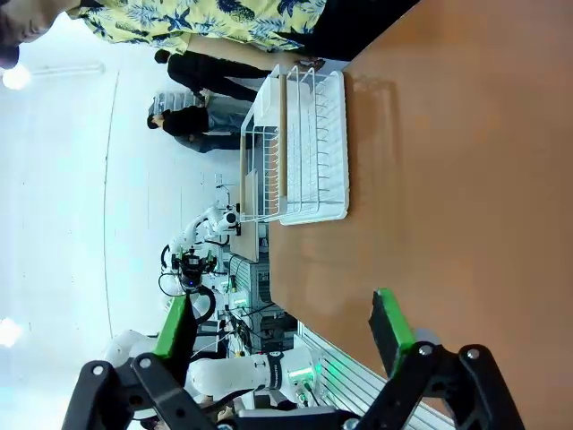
How far from the camera would you say the spot at (236, 340) is? Round it. Answer in a sentence.
That's 243 cm.
How far off is the spot at (393, 388) from whoever took this picture? Round it. Tell me briefly.
Approximately 8 cm.
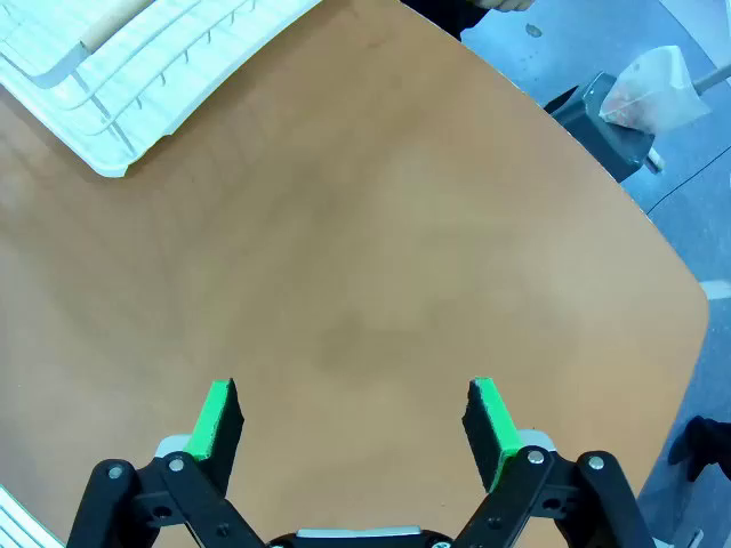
How far from the camera would you say the spot at (38, 224) is? Round it. Answer in a sentence.
That's 26 cm.
How far off is the spot at (344, 473) from whoever took this picture? Round it. Tell me briefly.
Approximately 28 cm.
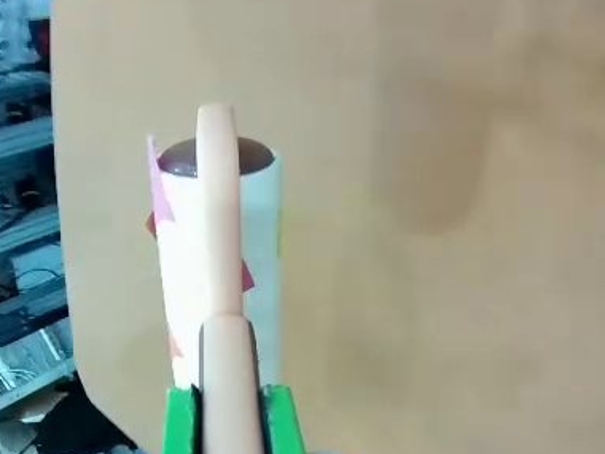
How far from the camera would you say the spot at (207, 399) is? Round it. Answer in a sentence.
That's 14 cm.
How far off is the spot at (223, 203) from whoever took this picture? Round it. Tell me briefly.
Approximately 16 cm.
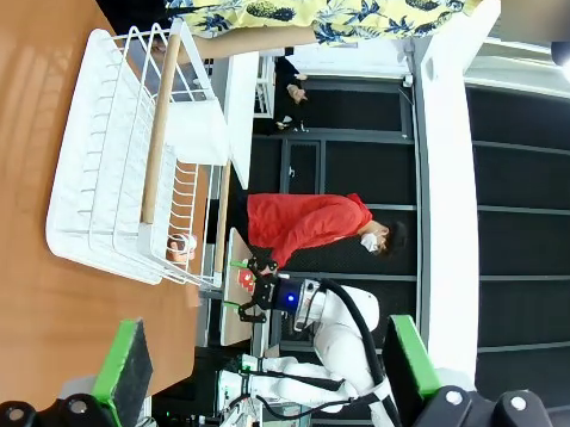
How far from the camera would you say the spot at (450, 330) is? Round it. Answer in a sentence.
That's 300 cm.
How far off is the spot at (259, 342) from whoever took this picture? Round it. Tell me briefly.
Approximately 259 cm.
